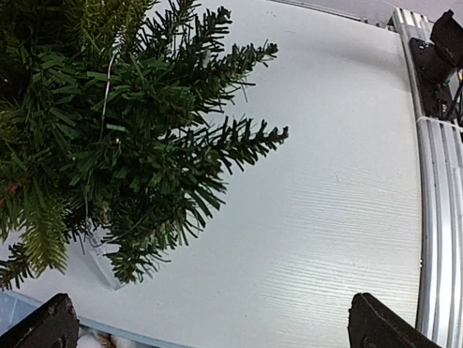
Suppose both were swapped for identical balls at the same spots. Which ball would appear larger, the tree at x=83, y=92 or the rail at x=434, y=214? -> the tree
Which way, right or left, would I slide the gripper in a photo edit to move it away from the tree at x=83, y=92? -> right
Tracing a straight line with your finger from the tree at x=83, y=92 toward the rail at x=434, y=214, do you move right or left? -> right
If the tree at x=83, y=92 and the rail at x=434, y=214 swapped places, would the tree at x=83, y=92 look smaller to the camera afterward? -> yes
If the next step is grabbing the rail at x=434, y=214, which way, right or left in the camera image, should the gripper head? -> right
